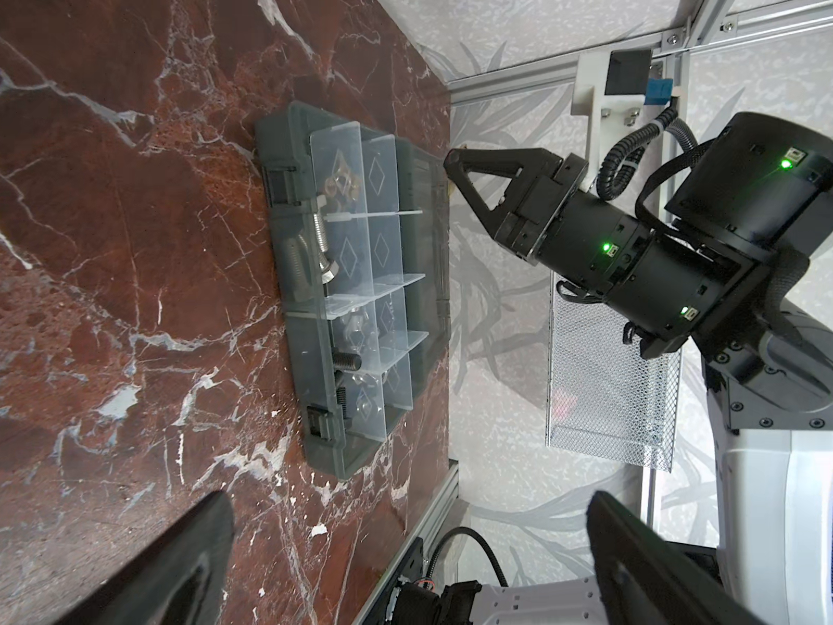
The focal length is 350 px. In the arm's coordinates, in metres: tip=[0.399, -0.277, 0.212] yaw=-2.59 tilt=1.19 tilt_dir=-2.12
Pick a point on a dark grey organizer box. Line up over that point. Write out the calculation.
Dark grey organizer box: pixel (385, 226)
Going straight down, the gripper lands at: (57, 414)
Gap right in the picture ≈ 0.251 m
Gap up in the picture ≈ 0.126 m
Picture right, in the arm's axes = (cos(yaw), sin(yaw)) = (cos(-2.59), sin(-2.59)) = (-0.852, -0.524)
Picture up, in the arm's axes = (-sin(yaw), cos(yaw)) = (0.524, -0.852)
Move = gap right × picture right + gap up × picture up = 0.251 × (-0.852, -0.524) + 0.126 × (0.524, -0.852) = (-0.148, -0.239) m
Target = tip + move = (0.399, -0.277) + (-0.148, -0.239) = (0.251, -0.516) m
Length of the move = √((-0.148)² + (-0.239)²) = 0.281 m
Already lined up (within 0.02 m)? 0.281 ≥ 0.02, so no
